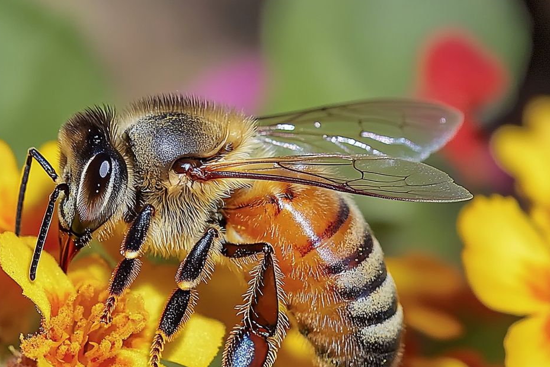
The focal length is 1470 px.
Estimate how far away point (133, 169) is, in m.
0.044
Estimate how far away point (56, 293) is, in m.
0.042
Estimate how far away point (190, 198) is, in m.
0.044
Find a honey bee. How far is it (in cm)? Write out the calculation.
Location: (253, 219)
Edges: (24, 176), (469, 197)
Span in the image = sqrt((469 - 24)^2 + (197 - 176)^2) = 445 px
Real span: about 1.4 cm
Distance from the camera = focal length * real span / span in the image = 1470 * 1.4 / 445 = 4.6 cm
